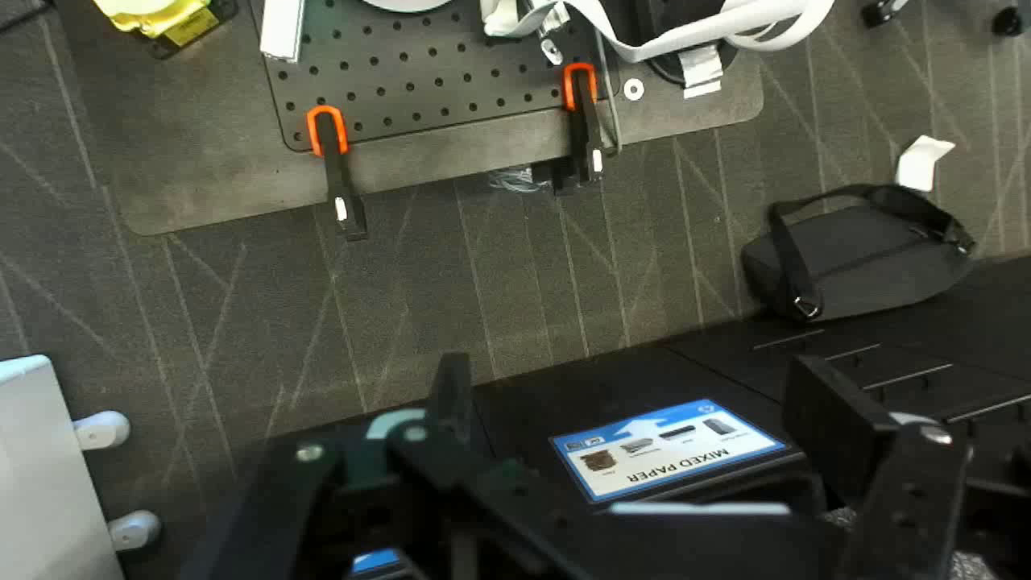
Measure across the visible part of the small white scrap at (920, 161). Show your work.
Actual span ≈ 10.2 cm
Endpoints: (901, 151), (935, 169)
Span in the image = √((935 - 901)² + (169 - 151)²) = 38 px
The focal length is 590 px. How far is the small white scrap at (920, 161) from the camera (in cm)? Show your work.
Distance = focal length × actual span / span in the image = 590 × 10.2 / 38 = 158.4 cm
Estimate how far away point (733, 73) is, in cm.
57.2
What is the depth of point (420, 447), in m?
0.110
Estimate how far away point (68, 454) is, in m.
1.179
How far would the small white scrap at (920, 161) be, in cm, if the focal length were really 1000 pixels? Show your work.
Distance = focal length × actual span / span in the image = 1000 × 10.2 / 38 = 268.4 cm
